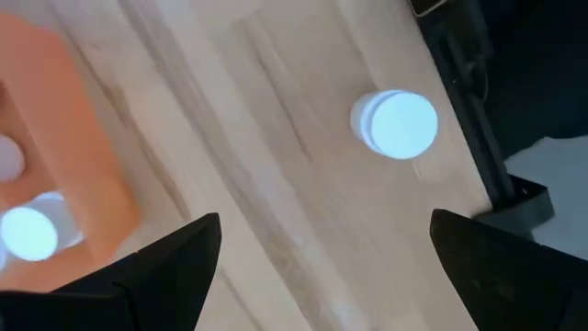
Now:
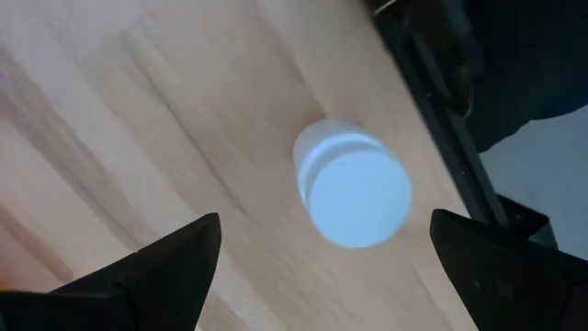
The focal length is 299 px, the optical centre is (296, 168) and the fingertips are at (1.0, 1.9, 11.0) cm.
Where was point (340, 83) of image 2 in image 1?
[390, 64]
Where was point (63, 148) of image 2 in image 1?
[192, 100]
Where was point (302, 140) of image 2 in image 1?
[359, 103]
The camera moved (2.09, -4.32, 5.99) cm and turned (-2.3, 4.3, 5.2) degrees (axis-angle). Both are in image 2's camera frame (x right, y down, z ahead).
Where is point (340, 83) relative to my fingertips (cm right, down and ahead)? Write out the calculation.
In image 1: (390, 64)
Lens distortion: small
Without the rotation = (390, 64) rotated by (2.3, -4.3, -5.2) degrees = (357, 45)
Parallax in y = 45 - 83 = -38 px
Pixels from centre = 45 - 168 = -123 px
Depth = (focal length * move down - pixels from centre * move ahead) / parallax = (299 * (-4.32) - (-123) * 5.99) / (-38) = (-1291.68 - (-736.77)) / (-38) = -554.91 / (-38) = 14.6 cm
Right of the camera = (x - centre x) * depth / focal length = (340 - 296) * 14.6 / 299 = 2.1 cm
Down from the camera = (y - centre y) * depth / focal length = (83 - 168) * 14.6 / 299 = -4.2 cm
From the fingertips = (right, down, depth) - fingertips = (2.1, -4.2, 14.6) - (1.0, 1.9, 11.0) = (1.1, -6.1, 3.6) cm
Between the fingers? no
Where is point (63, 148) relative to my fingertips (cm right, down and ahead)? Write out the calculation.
In image 1: (192, 100)
Lens distortion: small
Without the rotation = (192, 100) rotated by (2.3, -4.3, -5.2) degrees = (158, 96)
Parallax in x = 158 - 63 = 95 px
Pixels from centre = 158 - 296 = -138 px
Depth = (focal length * move right - pixels from centre * move ahead) / parallax = (299 * 2.09 - (-138) * 5.99) / 95 = (624.91 - (-826.62)) / 95 = 1451.53 / 95 = 15.3 cm
Right of the camera: about -12.1 cm
Down from the camera: about -1.1 cm
From the fingertips = (right, down, depth) - fingertips = (-12.1, -1.1, 15.3) - (1.0, 1.9, 11.0) = (-13.1, -3.0, 4.3) cm
Between the fingers? no
